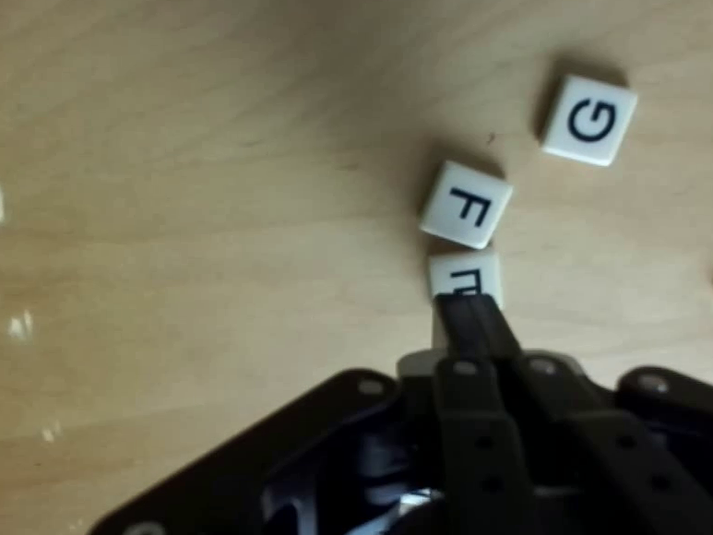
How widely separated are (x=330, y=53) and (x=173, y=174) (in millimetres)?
49

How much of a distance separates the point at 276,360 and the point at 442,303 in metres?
0.055

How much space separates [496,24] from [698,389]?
0.091 metres

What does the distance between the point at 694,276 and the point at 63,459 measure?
0.190 m

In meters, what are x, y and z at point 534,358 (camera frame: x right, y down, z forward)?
(0.035, 0.018, 0.133)

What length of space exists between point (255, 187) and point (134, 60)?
41 millimetres

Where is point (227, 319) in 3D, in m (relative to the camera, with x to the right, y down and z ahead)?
(-0.036, 0.014, 0.186)

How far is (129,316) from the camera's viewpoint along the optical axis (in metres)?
0.184

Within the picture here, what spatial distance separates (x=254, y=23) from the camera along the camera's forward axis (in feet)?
0.507

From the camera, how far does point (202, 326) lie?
0.187 meters

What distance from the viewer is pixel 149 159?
0.166 meters

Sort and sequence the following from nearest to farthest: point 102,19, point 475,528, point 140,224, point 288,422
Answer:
point 475,528 → point 288,422 → point 102,19 → point 140,224

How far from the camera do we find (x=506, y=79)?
0.534 ft

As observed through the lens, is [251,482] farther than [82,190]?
No

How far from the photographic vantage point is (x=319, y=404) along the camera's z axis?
11.5cm

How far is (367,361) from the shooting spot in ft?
0.637

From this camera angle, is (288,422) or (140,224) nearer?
(288,422)

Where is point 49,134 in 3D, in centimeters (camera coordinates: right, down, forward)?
(-7.4, -3.2, 16.2)

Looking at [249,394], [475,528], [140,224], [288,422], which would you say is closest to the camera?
[475,528]

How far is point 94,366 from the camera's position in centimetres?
19.0

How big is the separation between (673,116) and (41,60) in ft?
0.501

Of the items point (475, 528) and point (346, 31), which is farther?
point (346, 31)

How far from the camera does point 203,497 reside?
9.3 centimetres
